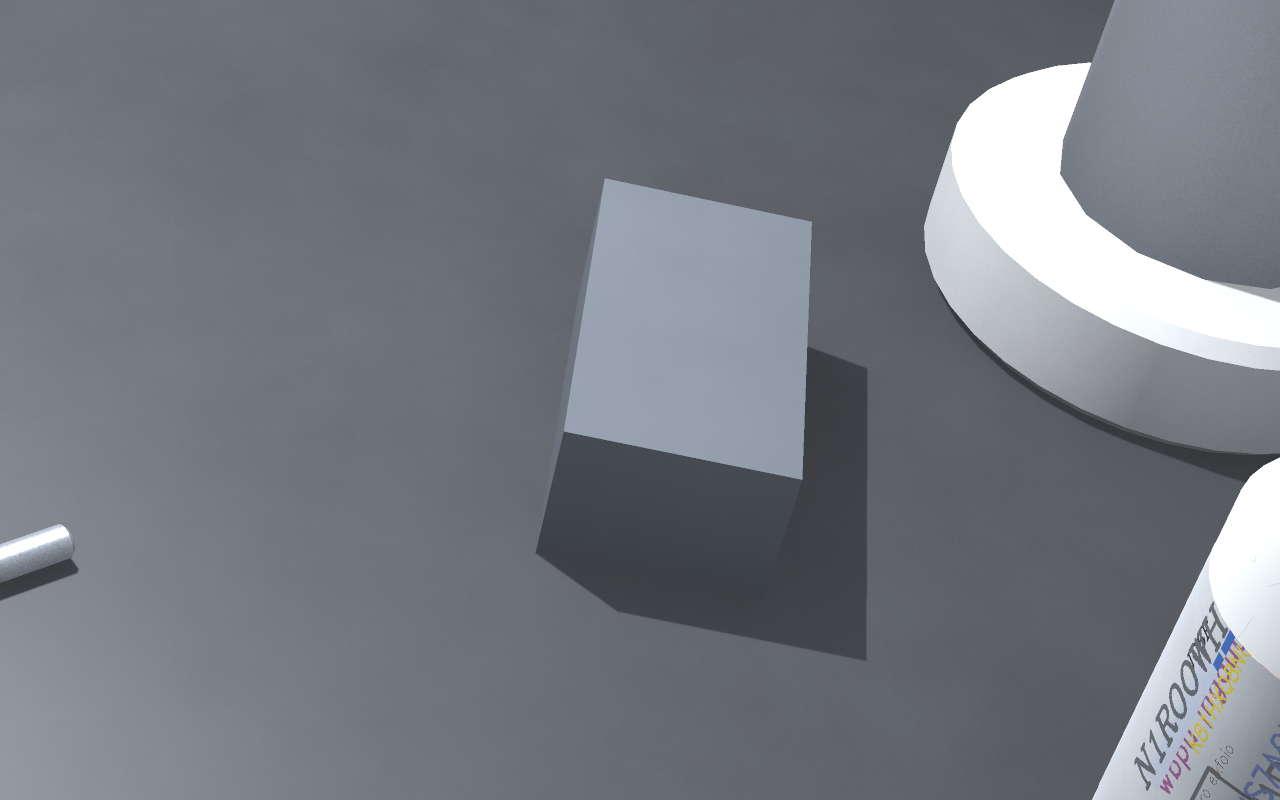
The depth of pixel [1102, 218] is 60.5 cm.
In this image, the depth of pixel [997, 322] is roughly 60.4 cm.
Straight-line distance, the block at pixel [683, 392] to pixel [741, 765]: 8.4 cm.
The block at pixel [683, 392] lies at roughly 51.9 cm from the camera.
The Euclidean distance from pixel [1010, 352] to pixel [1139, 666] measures 10.2 cm.
